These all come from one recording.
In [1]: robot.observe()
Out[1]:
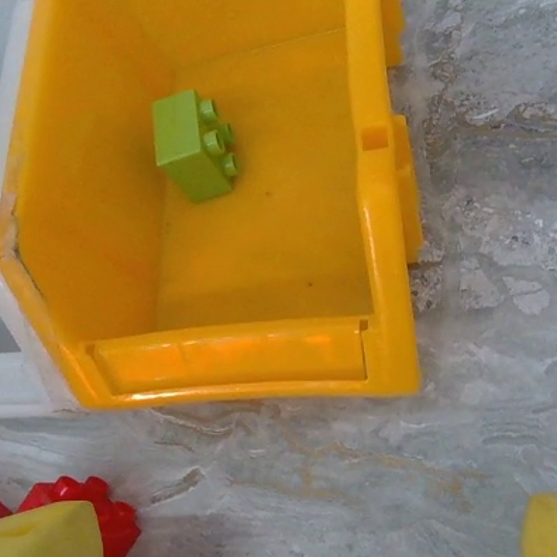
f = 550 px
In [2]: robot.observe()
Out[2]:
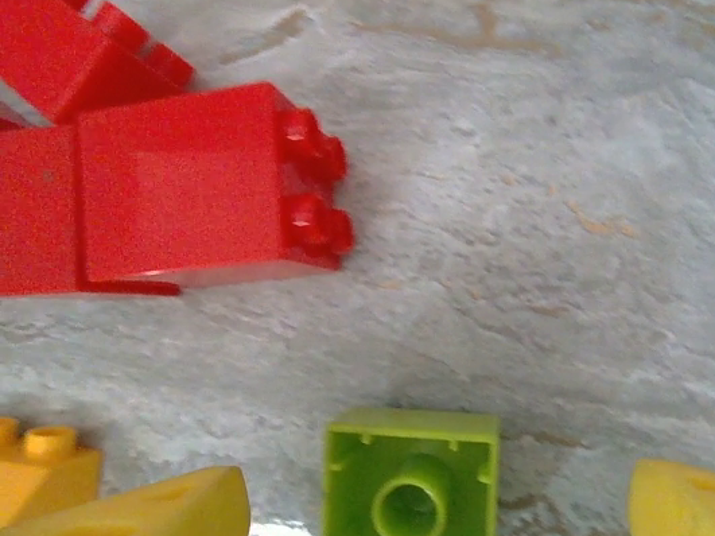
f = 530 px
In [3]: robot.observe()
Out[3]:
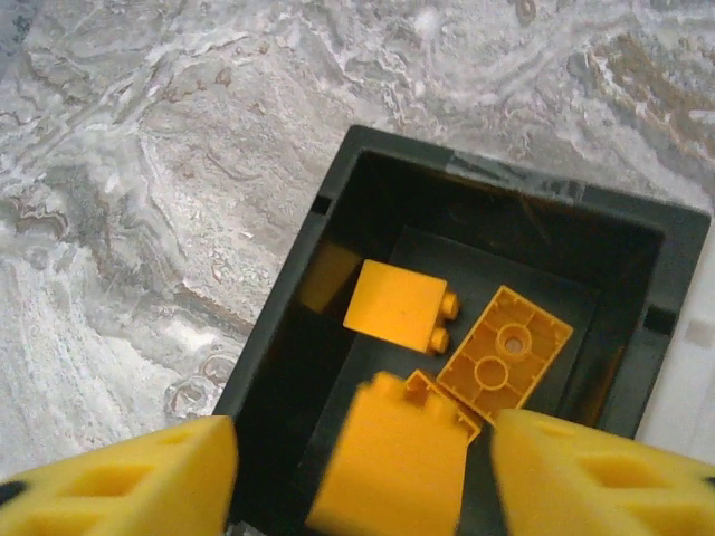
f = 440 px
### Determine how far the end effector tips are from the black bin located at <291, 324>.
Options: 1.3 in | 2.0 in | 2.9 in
2.9 in

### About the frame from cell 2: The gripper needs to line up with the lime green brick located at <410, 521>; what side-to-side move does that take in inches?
left: 0.2 in

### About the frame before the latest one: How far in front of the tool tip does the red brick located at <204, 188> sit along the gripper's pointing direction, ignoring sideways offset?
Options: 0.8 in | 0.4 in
0.8 in

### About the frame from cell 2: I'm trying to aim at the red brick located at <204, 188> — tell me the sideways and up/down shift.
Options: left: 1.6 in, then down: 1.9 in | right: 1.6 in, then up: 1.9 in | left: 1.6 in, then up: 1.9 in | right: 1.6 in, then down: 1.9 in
left: 1.6 in, then up: 1.9 in

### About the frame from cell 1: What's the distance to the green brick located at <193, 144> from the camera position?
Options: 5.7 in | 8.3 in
8.3 in

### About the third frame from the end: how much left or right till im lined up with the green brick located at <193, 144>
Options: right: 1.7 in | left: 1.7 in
left: 1.7 in

